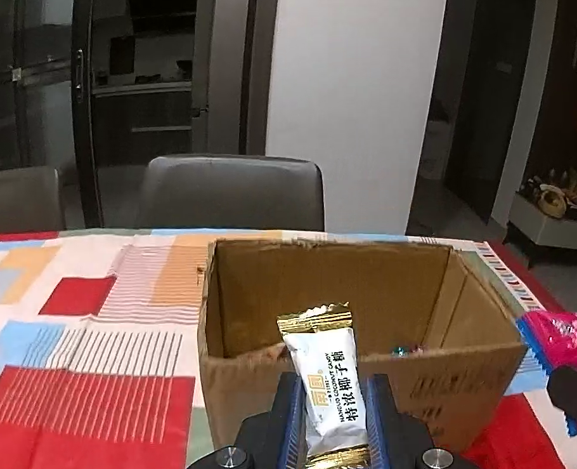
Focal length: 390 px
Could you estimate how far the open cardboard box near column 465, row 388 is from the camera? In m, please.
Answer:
~0.243 meters.
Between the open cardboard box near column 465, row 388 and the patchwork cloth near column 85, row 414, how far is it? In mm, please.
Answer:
~358 millimeters.
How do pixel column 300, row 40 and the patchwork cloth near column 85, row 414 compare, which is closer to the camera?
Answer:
The patchwork cloth near column 85, row 414.
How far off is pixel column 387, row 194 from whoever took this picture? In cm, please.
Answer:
~153.0 centimeters.
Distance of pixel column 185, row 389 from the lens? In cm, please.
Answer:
~37.3 centimeters.
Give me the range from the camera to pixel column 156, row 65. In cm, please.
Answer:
~338.7 centimeters.
